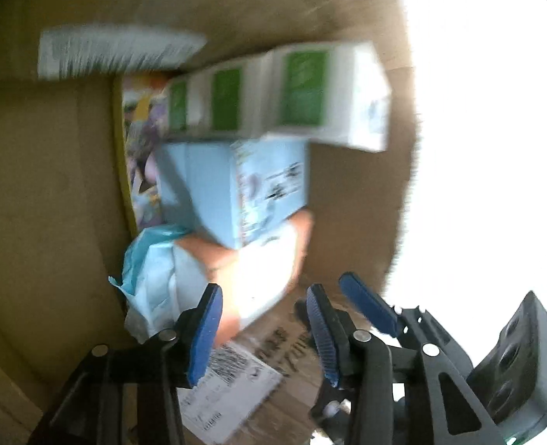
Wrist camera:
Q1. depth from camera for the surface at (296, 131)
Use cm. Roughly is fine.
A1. Approximately 13 cm

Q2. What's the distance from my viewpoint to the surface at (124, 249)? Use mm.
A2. Approximately 198 mm

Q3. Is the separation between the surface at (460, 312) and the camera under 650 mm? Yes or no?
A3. Yes

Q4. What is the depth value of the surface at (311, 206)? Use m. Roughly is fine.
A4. Approximately 0.26 m

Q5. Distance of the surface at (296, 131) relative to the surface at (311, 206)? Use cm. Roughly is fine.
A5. Approximately 14 cm

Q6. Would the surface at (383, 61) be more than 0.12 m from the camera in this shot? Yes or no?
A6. Yes

